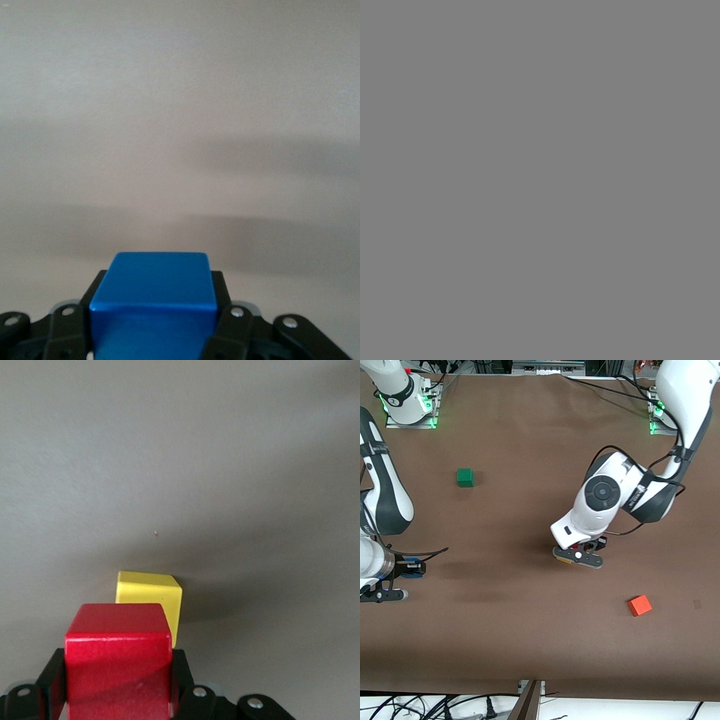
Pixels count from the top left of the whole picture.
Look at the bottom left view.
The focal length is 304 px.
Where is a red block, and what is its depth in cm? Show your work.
Location: (118, 665)
Edge pixels: (66, 668), (170, 667)
Size in pixels = √((170 − 66)² + (668 − 667)²) = 104 px
True size ≈ 4.9 cm
Depth = focal length × true size / size in pixels = 304 × 4.9 / 104 = 14.3 cm
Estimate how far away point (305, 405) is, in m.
0.27
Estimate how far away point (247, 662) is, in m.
0.29
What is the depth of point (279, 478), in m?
0.27
